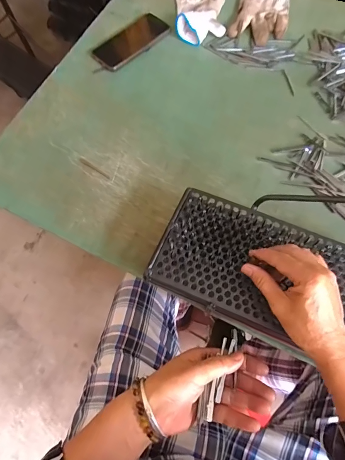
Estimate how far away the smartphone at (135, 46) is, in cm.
66.4
